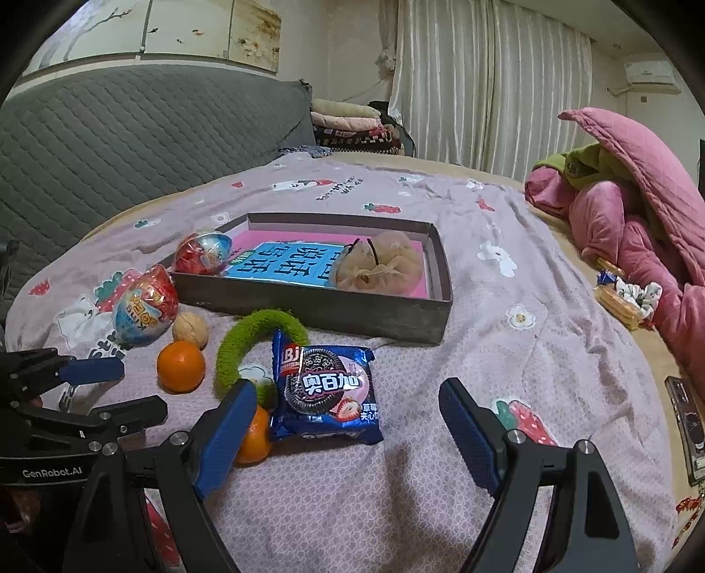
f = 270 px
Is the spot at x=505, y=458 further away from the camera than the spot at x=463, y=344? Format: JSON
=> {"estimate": false}
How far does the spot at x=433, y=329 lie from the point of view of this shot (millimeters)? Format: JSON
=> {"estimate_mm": 199}
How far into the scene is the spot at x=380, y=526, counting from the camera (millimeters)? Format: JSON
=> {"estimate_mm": 99}
